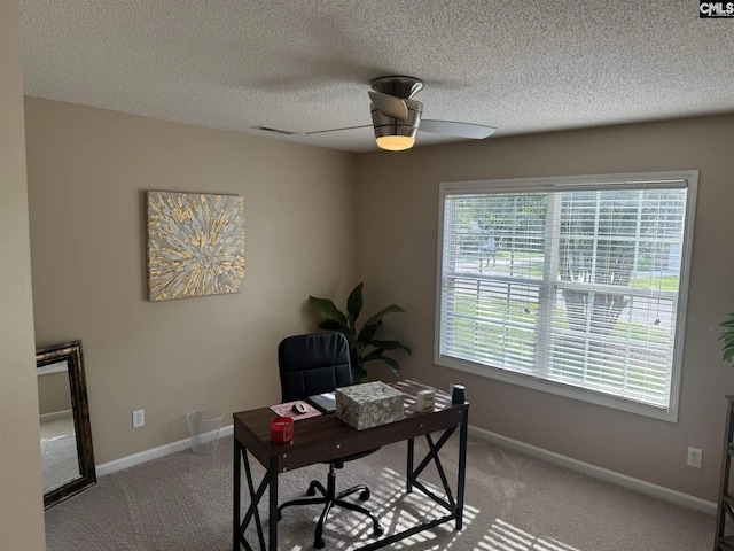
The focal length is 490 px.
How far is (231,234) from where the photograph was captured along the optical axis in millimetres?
3754

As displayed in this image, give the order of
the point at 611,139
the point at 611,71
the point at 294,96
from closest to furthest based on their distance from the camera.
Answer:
the point at 611,71, the point at 294,96, the point at 611,139

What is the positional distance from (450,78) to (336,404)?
1655 millimetres

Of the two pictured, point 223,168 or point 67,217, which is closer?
point 67,217

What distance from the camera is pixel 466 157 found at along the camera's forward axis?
3908 millimetres

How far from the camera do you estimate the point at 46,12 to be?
158cm

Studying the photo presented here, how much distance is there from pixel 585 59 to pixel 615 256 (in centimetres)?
170

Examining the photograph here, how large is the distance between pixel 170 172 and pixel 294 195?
1077 millimetres

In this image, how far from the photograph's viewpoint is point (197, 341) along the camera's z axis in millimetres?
3693

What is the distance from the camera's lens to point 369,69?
6.86 feet

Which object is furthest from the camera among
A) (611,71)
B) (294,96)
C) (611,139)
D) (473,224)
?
(473,224)

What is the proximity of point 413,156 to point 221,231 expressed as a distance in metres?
1.73

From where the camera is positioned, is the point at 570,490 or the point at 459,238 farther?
the point at 459,238

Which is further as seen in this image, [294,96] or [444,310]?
[444,310]

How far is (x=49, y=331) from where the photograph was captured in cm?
298

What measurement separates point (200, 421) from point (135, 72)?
2.51 m

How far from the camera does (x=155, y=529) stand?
271 centimetres

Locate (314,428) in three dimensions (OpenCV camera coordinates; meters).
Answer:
(-0.25, 0.73, 2.34)

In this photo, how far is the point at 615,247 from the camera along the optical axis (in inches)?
127

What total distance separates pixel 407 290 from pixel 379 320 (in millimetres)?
375

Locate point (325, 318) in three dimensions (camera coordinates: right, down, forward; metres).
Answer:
(-0.38, 0.39, 4.48)

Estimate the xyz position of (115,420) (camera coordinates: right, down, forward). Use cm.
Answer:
(-170, 98, 332)

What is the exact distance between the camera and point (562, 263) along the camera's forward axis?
3.48 metres
